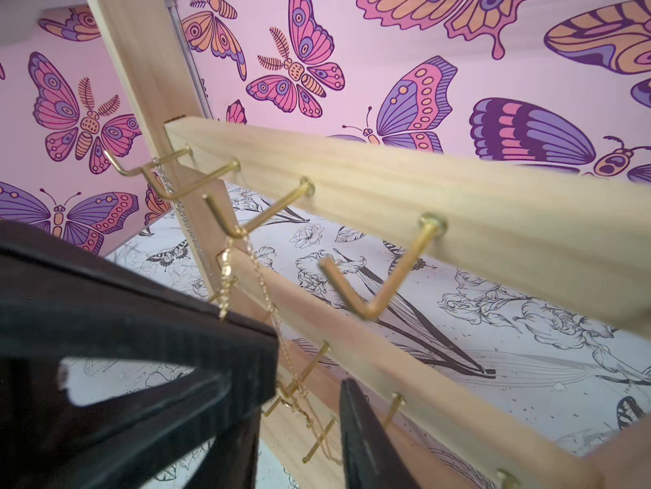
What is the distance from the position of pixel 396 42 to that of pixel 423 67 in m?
0.055

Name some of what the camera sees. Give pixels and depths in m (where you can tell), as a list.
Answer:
- hook (219, 216)
- upright pale wooden stand (422, 202): 0.074 m

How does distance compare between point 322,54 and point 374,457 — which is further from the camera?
point 322,54

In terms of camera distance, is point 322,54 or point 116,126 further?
point 116,126

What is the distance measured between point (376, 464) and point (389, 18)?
0.528m

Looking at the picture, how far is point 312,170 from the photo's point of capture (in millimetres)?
93

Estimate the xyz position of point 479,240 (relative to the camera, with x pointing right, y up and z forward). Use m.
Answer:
(0.036, 0.001, 0.069)

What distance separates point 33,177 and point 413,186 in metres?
0.686

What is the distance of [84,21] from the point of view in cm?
46.8

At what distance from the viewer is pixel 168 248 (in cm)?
51.3

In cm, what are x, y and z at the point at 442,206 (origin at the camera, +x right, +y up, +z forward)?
(2.8, 0.9, 7.1)

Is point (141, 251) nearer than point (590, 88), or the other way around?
point (590, 88)

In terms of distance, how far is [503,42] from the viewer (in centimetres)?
39.2

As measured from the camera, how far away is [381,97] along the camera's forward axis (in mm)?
500

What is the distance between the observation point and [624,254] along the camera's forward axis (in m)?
0.055

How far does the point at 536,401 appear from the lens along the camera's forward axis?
27.7cm

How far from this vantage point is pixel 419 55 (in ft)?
1.442

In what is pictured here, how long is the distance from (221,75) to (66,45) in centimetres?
29.0
